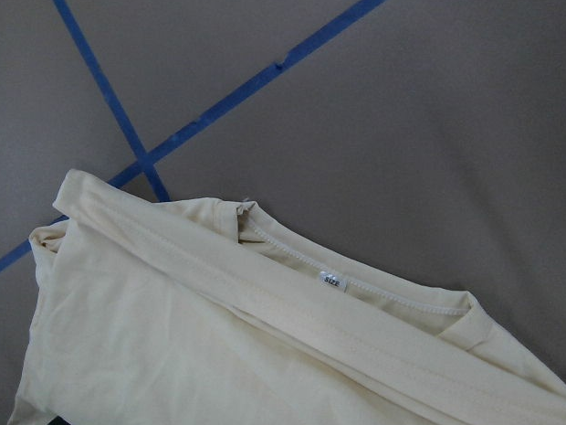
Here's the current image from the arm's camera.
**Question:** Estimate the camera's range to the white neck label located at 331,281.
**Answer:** ~28.6 centimeters

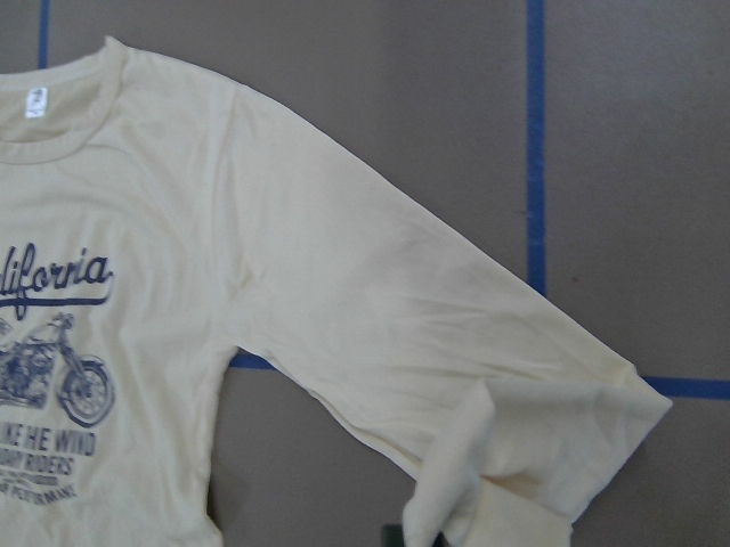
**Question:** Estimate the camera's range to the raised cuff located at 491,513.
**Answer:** ~26.3 centimeters

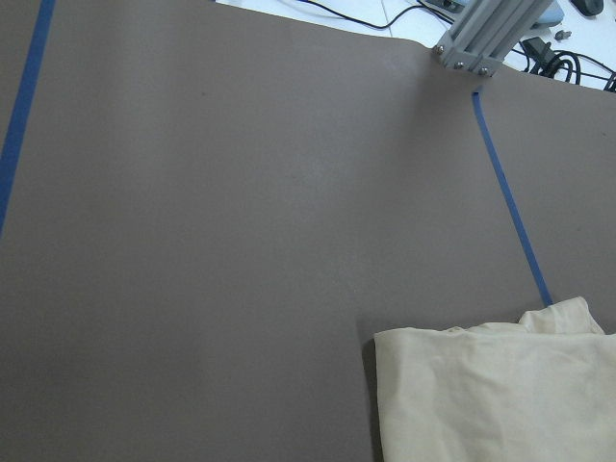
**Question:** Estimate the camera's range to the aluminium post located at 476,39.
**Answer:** ~45.0 centimeters

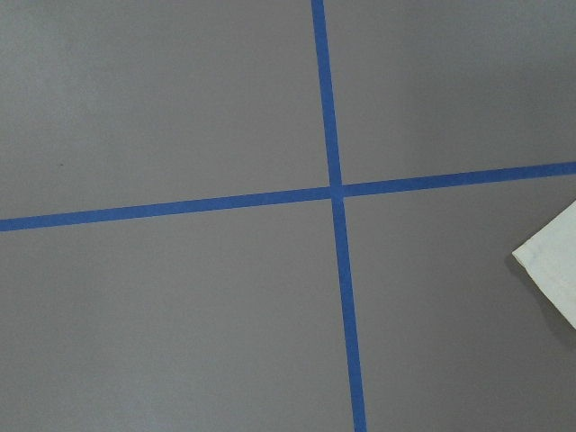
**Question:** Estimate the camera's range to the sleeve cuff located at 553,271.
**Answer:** ~32.6 centimeters

